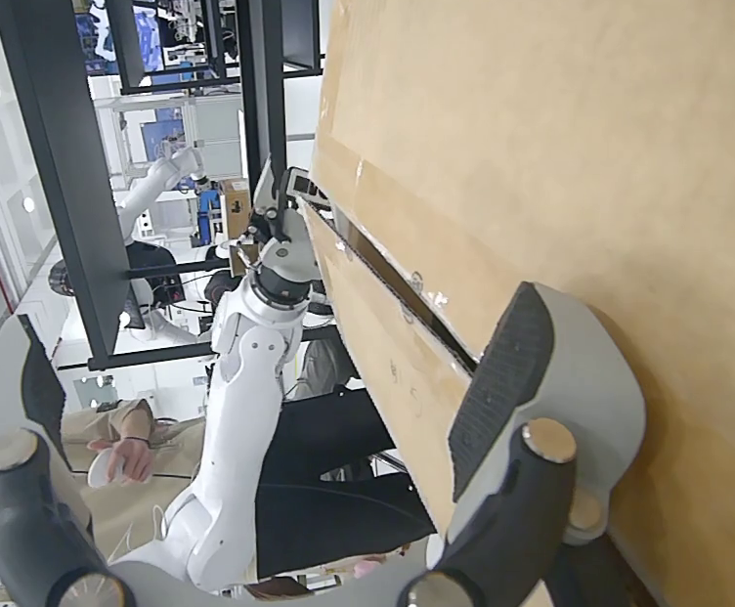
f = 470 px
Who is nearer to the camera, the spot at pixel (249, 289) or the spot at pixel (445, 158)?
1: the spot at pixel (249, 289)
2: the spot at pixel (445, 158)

2

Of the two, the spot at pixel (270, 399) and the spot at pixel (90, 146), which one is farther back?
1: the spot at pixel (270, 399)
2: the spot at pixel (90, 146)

2

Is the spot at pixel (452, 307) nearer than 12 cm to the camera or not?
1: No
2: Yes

1

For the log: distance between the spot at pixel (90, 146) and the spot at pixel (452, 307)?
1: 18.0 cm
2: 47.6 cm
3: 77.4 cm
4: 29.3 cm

3

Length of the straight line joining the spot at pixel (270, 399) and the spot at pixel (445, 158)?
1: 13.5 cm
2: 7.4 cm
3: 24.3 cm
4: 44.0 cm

4

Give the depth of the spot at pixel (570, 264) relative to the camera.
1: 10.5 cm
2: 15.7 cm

1

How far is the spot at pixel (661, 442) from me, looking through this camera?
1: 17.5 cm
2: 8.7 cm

2

